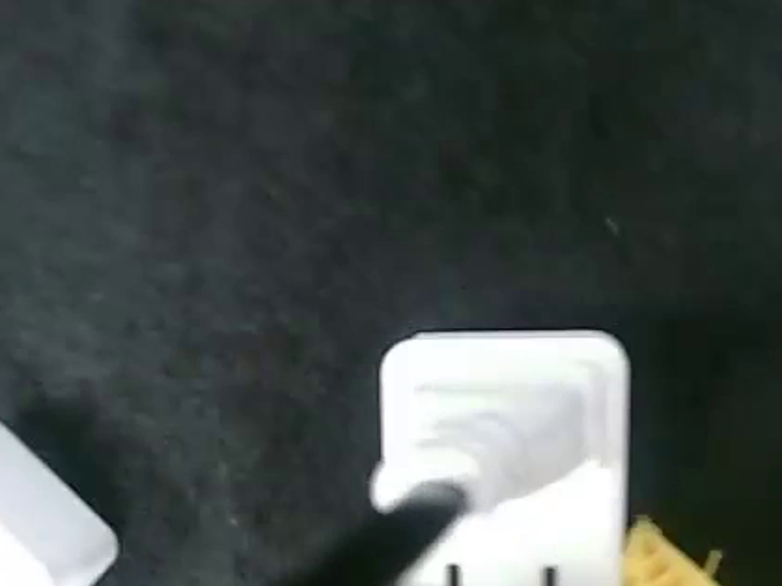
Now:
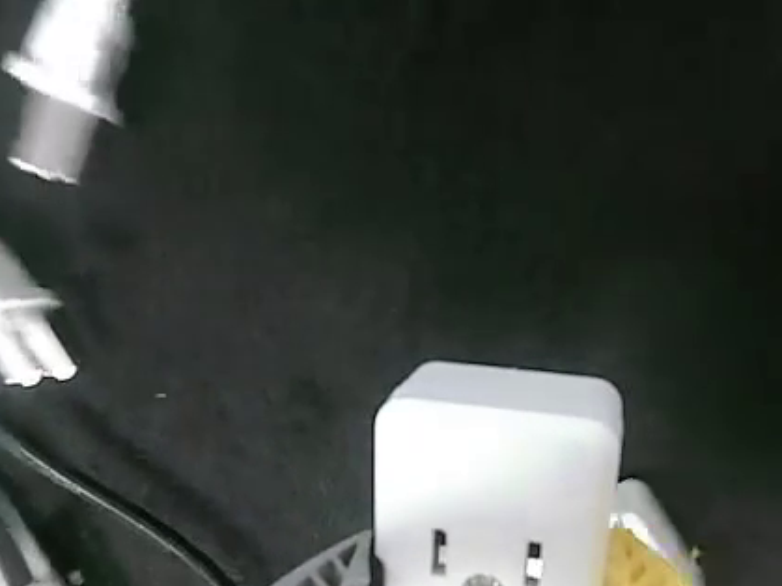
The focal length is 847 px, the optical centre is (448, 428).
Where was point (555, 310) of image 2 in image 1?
[260, 468]
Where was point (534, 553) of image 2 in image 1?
moved
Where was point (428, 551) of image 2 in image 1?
moved
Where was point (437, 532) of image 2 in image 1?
moved
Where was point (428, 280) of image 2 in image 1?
[102, 383]
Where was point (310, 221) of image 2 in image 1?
out of view
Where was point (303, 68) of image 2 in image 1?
out of view
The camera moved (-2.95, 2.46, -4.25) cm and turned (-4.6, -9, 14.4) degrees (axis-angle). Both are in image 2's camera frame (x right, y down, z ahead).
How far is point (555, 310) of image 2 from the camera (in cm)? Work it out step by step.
In image 1: (260, 468)
Lens distortion: small
Without the rotation = (260, 468) rotated by (4.6, 9, -14.4) degrees = (402, 428)
Disparity in x = 402 - 555 = -153 px
Pixels from centre = 402 - 448 = -46 px
Depth = (focal length * move right - pixels from centre * move ahead) / disparity = (847 * (-2.95) - (-46) * (-4.25)) / (-153) = (-2498.65 - 195.5) / (-153) = -2694.15 / (-153) = 17.6 cm
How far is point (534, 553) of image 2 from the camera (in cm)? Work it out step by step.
In image 1: it moved, so can't triangulate
Depth by eye ~ 11.8 cm
